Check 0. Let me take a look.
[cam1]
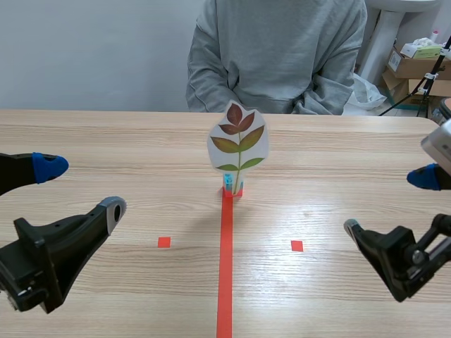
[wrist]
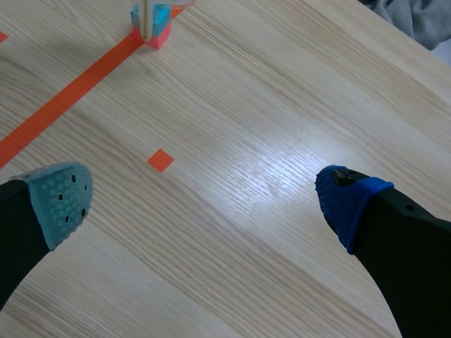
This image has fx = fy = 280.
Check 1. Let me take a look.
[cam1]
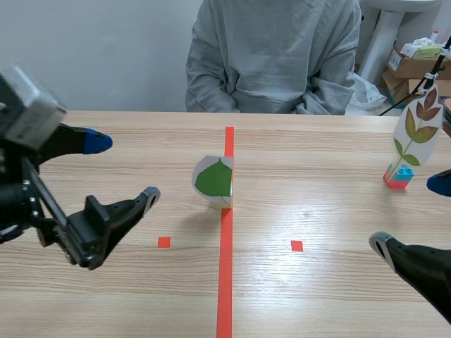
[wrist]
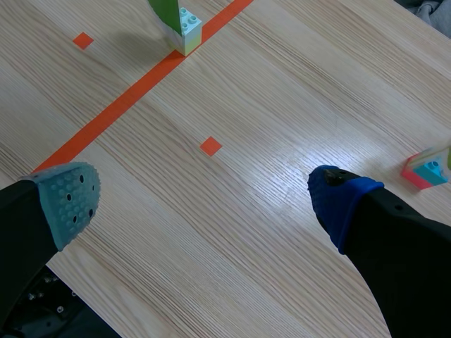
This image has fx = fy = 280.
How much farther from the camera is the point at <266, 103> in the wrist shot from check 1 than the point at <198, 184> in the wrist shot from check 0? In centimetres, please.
7.7 centimetres.
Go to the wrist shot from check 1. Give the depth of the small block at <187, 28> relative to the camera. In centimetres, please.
33.0 centimetres.
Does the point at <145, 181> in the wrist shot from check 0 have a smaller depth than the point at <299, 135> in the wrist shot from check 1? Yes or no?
Yes.
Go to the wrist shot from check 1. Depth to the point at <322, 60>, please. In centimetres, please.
39.6 centimetres.
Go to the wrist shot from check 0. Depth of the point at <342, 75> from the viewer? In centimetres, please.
37.7 centimetres.
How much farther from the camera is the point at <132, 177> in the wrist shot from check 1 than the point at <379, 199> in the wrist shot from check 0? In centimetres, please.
23.3 centimetres.
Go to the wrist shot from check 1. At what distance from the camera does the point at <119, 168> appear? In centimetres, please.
31.5 centimetres.
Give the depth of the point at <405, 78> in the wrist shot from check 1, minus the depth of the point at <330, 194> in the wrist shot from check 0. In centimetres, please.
30.1 centimetres.
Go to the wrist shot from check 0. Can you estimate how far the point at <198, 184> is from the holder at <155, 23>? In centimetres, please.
17.7 centimetres.
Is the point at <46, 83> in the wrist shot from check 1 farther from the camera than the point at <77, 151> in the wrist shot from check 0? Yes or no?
Yes.
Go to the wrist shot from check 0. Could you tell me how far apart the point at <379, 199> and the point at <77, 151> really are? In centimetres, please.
27.1 centimetres.
